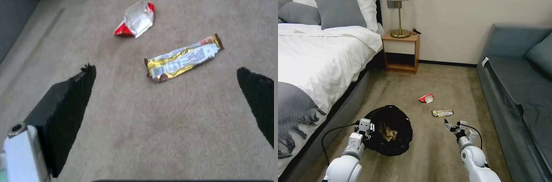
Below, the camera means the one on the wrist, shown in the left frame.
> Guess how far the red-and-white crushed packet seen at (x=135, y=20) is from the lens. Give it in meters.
~0.568 m
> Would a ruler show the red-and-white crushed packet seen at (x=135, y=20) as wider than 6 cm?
yes
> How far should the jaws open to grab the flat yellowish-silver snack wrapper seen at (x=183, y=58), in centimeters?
~6.5 cm
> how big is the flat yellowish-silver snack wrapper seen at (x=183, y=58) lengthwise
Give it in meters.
~0.202 m
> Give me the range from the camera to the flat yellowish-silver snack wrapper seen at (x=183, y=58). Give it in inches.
~17.3 in
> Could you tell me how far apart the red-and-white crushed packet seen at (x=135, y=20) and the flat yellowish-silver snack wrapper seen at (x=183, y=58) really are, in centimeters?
~21.6 cm
